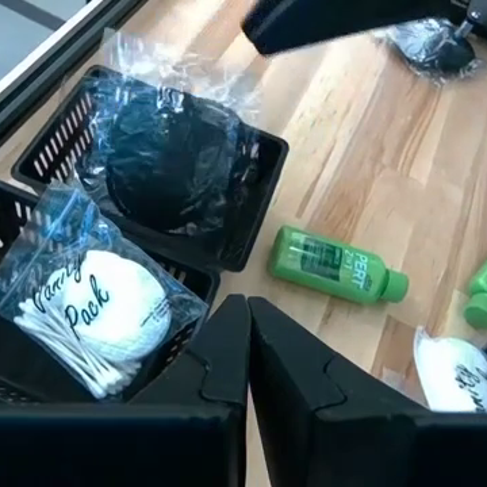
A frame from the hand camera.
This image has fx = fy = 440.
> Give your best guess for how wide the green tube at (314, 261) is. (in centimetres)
3.6 centimetres
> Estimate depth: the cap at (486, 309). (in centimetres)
31.5 centimetres
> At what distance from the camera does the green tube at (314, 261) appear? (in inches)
12.1 inches
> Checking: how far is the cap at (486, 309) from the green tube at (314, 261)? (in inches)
5.2 inches
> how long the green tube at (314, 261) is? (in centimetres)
9.9 centimetres
